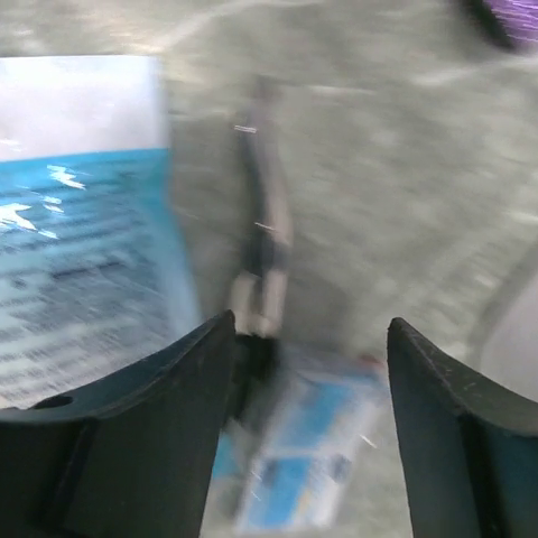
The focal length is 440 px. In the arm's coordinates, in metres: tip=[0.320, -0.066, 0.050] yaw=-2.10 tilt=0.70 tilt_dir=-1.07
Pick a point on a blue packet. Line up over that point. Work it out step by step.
Blue packet: pixel (302, 448)
Spot straight below the gripper: (279, 291)
Error right in the picture: about 0.007 m
Error up in the picture: about -0.076 m
Picture right, in the arm's axes = (cos(yaw), sin(yaw)) = (cos(-2.10), sin(-2.10)) = (-0.505, -0.863)
Picture up, in the arm's axes = (-sin(yaw), cos(yaw)) = (0.863, -0.505)
Move = error right * picture right + error up * picture up = 0.007 * (-0.505, -0.863) + (-0.076) * (0.863, -0.505) = (-0.069, 0.032) m
Goal = tip + move = (0.320, -0.066) + (-0.069, 0.032) = (0.251, -0.034) m
Distance to move = sqrt((-0.069)^2 + 0.032^2) = 0.076 m
Already lined up (within 0.02 m)? 0.076 >= 0.02, so no
